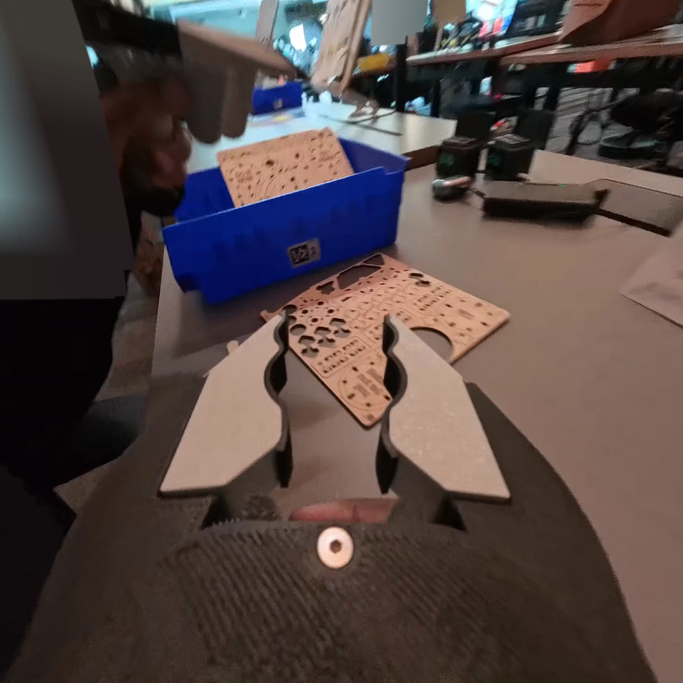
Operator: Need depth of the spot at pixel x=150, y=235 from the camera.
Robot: About 1.625m from the camera.
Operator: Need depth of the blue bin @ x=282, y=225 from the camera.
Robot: About 0.335m from the camera.
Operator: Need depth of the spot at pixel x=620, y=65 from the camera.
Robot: About 1.361m from the camera.
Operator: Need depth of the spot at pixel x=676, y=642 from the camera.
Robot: About 0.132m from the camera.
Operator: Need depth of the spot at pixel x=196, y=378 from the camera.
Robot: About 0.281m from the camera.
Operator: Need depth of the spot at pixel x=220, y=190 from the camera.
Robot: About 0.459m from the camera.
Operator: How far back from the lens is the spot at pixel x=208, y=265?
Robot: It's 0.331m away.
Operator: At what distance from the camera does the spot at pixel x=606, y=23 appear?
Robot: 1.409m from the camera.
